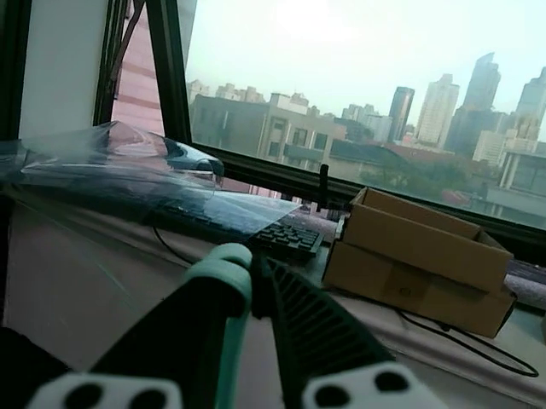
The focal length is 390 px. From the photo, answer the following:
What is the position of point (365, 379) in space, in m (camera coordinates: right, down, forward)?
(0.019, 0.036, 0.078)

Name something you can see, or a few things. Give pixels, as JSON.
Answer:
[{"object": "teal fabric strap", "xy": [219, 273]}]

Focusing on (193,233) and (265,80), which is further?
(265,80)

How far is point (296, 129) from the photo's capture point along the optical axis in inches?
26.13

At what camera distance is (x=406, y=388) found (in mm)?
76

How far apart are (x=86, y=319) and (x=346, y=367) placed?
1.732 feet

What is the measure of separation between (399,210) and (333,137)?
221 mm

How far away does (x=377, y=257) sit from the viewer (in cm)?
35.8

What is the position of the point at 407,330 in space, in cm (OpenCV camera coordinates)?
(12.3, 11.8, 35.1)

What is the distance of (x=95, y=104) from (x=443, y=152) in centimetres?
57.5

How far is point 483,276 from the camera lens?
0.340m

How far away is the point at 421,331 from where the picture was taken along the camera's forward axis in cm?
35.2

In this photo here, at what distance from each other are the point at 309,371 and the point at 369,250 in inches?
11.30

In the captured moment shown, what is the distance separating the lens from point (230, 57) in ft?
2.164

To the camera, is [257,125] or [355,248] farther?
[257,125]

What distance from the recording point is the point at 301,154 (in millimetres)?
670

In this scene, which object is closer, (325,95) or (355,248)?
(355,248)

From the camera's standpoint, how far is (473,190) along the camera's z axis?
598mm
